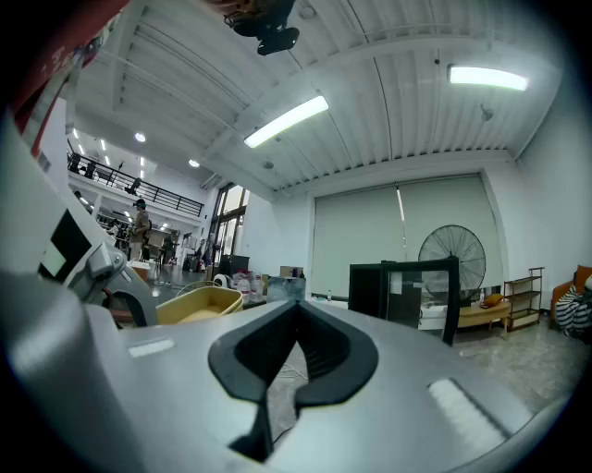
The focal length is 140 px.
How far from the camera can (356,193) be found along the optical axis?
258.0 cm

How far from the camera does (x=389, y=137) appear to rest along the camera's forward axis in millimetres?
1582

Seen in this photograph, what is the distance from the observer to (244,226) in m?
4.006

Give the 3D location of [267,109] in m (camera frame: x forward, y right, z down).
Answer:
(1.317, -0.366, -1.477)

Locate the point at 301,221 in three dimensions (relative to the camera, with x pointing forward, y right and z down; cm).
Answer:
(293.9, 5.6, -25.1)

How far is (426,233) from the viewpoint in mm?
1754

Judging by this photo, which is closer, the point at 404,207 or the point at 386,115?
the point at 386,115

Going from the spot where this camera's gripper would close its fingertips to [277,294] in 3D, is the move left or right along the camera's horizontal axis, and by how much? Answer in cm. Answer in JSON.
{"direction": "left", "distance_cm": 33.0}

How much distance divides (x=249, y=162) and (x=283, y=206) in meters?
1.295

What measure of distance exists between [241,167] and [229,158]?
1.060 feet

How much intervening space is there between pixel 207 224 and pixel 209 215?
0.435 m

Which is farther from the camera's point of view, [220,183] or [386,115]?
[220,183]

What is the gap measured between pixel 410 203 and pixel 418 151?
2.948ft

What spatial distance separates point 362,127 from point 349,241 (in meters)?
1.857

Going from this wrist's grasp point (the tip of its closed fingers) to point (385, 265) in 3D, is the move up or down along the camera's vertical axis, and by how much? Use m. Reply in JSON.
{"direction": "down", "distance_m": 0.112}

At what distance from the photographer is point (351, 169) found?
242.1 cm

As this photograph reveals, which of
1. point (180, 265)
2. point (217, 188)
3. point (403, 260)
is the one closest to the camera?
point (403, 260)

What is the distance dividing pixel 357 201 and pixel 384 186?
0.594 metres

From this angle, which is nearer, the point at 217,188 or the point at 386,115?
the point at 386,115

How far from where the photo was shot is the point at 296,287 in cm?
228.6

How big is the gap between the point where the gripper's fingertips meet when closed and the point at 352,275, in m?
0.980

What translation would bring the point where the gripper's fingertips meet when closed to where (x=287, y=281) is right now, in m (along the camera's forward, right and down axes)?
(2.034, -0.172, 0.717)

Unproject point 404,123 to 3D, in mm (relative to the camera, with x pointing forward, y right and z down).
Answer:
(1290, 1417, -1468)

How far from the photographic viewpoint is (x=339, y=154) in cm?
214.5

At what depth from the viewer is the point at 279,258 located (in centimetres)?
302.3

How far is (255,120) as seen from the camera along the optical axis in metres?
1.455

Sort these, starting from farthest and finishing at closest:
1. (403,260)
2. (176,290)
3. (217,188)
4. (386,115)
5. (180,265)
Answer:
(217,188) > (180,265) > (176,290) > (403,260) > (386,115)
